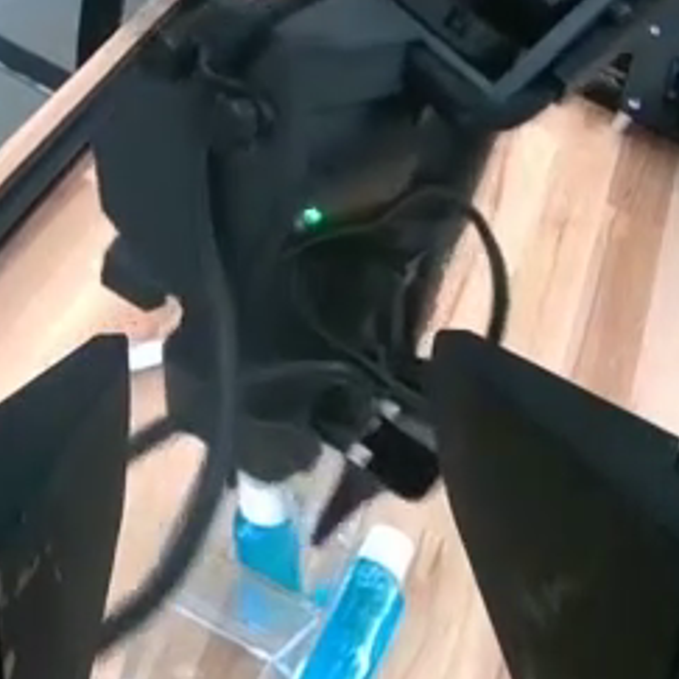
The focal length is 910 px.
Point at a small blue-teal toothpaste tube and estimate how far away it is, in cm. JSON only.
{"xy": [350, 649], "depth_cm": 39.7}
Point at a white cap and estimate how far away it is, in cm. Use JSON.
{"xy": [387, 546], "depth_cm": 43.0}
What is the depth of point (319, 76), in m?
0.202
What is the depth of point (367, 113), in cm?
21.6
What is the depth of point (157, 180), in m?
0.224
